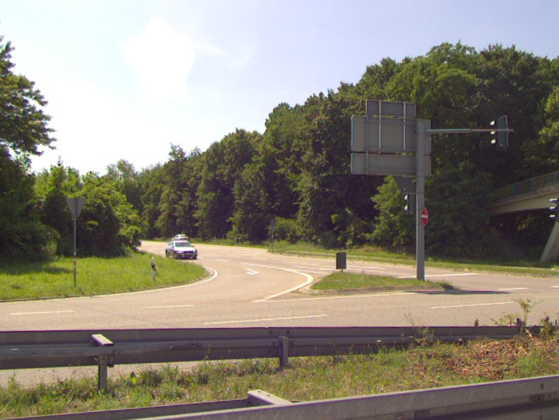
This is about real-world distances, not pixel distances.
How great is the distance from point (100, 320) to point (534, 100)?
53.4 meters

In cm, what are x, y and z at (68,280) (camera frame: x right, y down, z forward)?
(-681, 217, 1821)

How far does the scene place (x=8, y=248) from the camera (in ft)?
77.8

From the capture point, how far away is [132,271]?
23910mm

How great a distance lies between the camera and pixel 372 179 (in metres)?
62.9

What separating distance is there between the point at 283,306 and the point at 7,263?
13464 millimetres

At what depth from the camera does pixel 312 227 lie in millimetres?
72831

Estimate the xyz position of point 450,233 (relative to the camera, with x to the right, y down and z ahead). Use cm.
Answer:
(1450, 193, 5086)

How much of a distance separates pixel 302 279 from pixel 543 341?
51.4 feet

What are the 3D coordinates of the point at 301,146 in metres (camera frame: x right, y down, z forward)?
(2.60, -7.64, 73.99)

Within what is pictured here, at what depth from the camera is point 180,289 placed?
18563 mm

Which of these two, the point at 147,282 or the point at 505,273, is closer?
the point at 147,282

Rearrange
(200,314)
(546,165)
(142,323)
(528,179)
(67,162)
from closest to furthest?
1. (142,323)
2. (200,314)
3. (67,162)
4. (546,165)
5. (528,179)

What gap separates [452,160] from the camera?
5409cm

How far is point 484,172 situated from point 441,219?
571 cm

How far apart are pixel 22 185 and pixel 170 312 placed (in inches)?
738

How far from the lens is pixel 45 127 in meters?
26.3

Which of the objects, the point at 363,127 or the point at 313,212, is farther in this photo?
the point at 313,212

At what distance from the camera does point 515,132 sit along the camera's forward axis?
54.6 metres

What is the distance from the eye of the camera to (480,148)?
187 ft

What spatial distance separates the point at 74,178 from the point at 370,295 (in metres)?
24.9

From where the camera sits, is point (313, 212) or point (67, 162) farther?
point (313, 212)

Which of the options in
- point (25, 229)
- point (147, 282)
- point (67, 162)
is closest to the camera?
point (147, 282)
